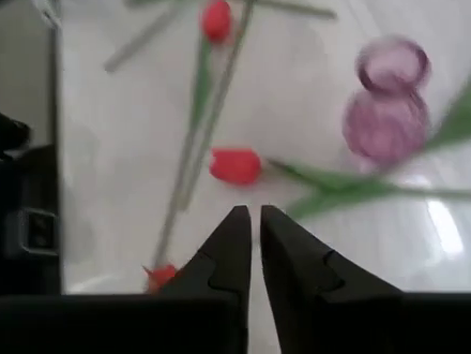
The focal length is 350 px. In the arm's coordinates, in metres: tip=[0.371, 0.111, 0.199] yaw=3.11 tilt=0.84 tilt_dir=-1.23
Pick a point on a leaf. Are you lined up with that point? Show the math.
Leaf: pixel (201, 78)
Spot straight below the gripper: (325, 276)
Error right in the image ≈ -0.107 m
Error up in the image ≈ 0.206 m
Image right, in the arm's axes = (cos(yaw), sin(yaw)) = (cos(3.11), sin(3.11)) = (-1.000, 0.032)
Image up, in the arm's axes = (-sin(yaw), cos(yaw)) = (-0.032, -1.000)
Move = error right × image right + error up × image up = -0.107 × (-1.000, 0.032) + 0.206 × (-0.032, -1.000) = (0.100, -0.209) m
New position = tip + move = (0.371, 0.111) + (0.100, -0.209) = (0.471, -0.098) m
Length of the move = √(0.100² + (-0.209)²) = 0.232 m
Lined up (within 0.02 m)? 0.232 ≥ 0.02, so no
